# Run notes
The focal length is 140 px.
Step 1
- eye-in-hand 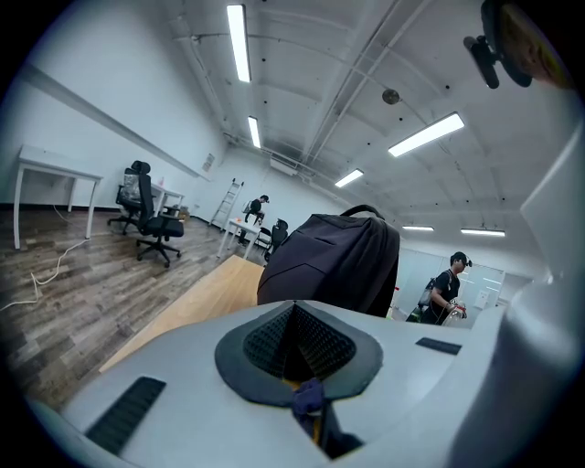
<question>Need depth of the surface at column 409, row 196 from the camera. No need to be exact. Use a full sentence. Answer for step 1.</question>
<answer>Along the camera's viewing axis, the surface at column 409, row 196 is 3.7 m out.</answer>
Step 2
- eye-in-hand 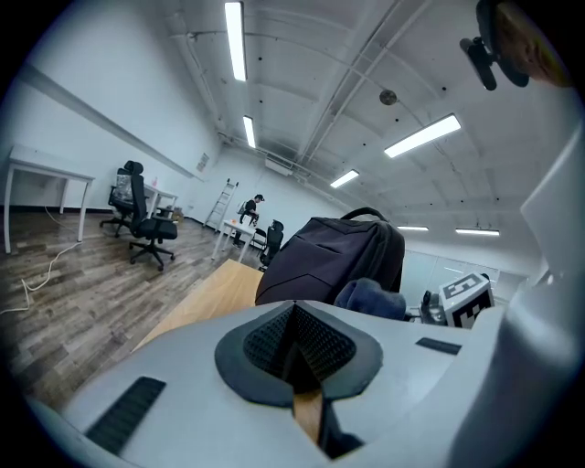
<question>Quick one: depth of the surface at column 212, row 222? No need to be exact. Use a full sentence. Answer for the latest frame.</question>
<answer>The surface at column 212, row 222 sits 4.3 m from the camera.</answer>
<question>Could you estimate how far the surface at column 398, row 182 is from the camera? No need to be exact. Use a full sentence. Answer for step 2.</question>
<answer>Measured from the camera, the surface at column 398, row 182 is 3.4 m away.</answer>
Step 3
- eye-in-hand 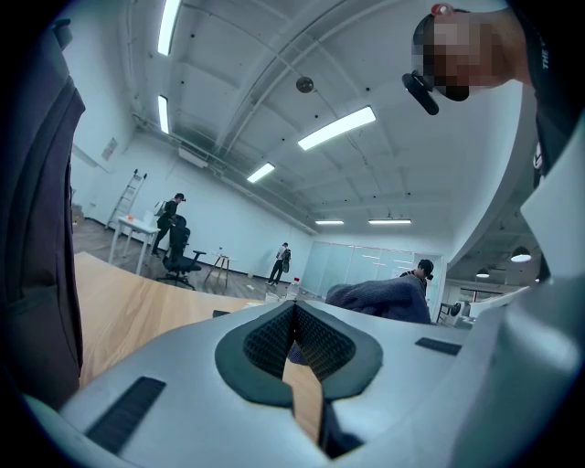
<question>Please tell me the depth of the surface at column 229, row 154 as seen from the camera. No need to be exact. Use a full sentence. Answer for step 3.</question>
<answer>Along the camera's viewing axis, the surface at column 229, row 154 is 3.8 m out.</answer>
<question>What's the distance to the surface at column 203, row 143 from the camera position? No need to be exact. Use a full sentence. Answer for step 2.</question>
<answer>Relative to the camera, the surface at column 203, row 143 sits at a depth of 3.3 m.</answer>
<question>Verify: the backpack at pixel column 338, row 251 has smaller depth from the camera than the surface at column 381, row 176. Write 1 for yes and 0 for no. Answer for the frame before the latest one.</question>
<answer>1</answer>
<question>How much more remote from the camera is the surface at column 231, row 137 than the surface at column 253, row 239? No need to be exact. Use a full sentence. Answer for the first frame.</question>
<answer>Depth-wise, the surface at column 231, row 137 exceeds the surface at column 253, row 239 by 1.4 m.</answer>
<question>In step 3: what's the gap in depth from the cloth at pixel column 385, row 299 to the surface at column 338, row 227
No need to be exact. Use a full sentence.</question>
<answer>The depth of the surface at column 338, row 227 exceeds that of the cloth at pixel column 385, row 299 by 6.0 m.</answer>
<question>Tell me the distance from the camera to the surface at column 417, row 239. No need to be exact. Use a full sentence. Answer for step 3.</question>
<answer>The distance from the camera to the surface at column 417, row 239 is 3.8 m.</answer>
